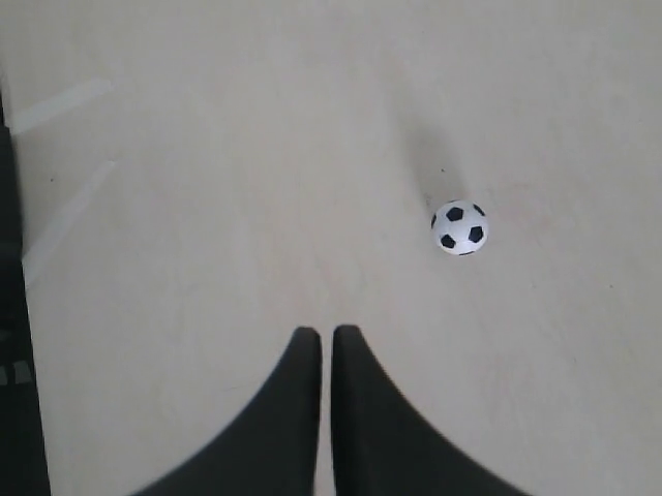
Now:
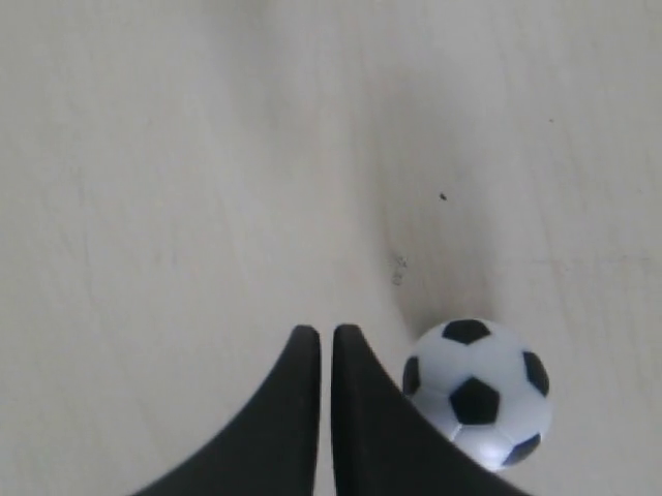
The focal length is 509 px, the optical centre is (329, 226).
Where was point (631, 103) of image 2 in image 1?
[509, 137]
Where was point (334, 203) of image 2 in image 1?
[401, 181]
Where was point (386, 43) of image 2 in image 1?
[417, 125]
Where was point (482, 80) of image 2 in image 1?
[453, 134]
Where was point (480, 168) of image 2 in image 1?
[456, 164]
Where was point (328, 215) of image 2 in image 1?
[399, 186]
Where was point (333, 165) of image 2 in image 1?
[400, 168]
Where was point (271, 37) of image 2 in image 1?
[375, 127]
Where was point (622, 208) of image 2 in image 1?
[511, 172]
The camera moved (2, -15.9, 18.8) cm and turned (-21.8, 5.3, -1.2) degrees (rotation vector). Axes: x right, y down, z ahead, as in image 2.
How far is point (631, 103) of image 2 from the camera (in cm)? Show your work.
Same point in image 1: (509, 137)
Lens distortion: small
Without the rotation = (509, 137) rotated by (21.8, -5.3, 1.2) degrees = (484, -78)
Shift in y = -78 - 103 = -181 px
Pixels from centre = -78 - 226 = -304 px
Depth = (focal length * move down - pixels from centre * move ahead) / shift = (509 * (-15.9) - (-304) * 18.8) / (-181) = (-8093.1 - (-5715.2)) / (-181) = -2377.9 / (-181) = 13.1 cm
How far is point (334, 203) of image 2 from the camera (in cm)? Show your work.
Same point in image 1: (401, 181)
Lens distortion: small
Without the rotation = (401, 181) rotated by (21.8, -5.3, 1.2) degrees = (362, -29)
Shift in y = -29 - 203 = -232 px
Pixels from centre = -29 - 226 = -255 px
Depth = (focal length * move down - pixels from centre * move ahead) / shift = (509 * (-15.9) - (-255) * 18.8) / (-232) = (-8093.1 - (-4794)) / (-232) = -3299.1 / (-232) = 14.2 cm
